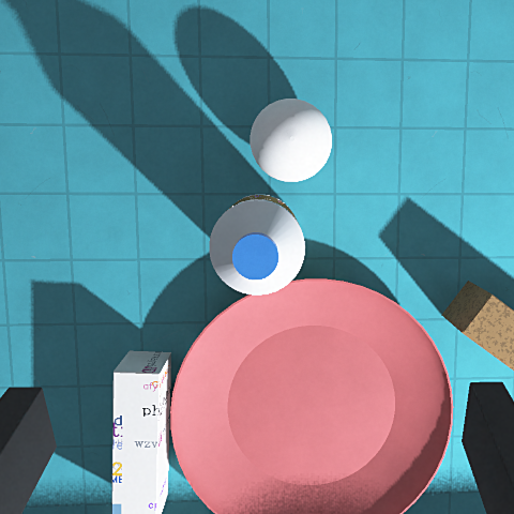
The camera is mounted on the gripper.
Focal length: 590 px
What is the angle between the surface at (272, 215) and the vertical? 37 deg
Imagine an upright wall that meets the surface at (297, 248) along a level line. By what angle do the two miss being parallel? 37 deg
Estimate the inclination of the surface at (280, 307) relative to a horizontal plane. 24 deg
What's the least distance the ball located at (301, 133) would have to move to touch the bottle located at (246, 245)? 1.6 centimetres
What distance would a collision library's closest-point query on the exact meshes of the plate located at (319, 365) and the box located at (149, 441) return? 0.5 centimetres
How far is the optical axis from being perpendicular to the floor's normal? 81 deg
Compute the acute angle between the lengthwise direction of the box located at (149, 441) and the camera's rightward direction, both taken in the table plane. 87 deg
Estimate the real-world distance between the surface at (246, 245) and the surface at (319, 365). 20.1 centimetres
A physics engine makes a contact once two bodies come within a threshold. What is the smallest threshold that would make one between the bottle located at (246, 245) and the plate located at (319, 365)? 0.9 centimetres
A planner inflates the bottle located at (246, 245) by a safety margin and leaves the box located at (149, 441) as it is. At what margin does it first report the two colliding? 10.1 centimetres
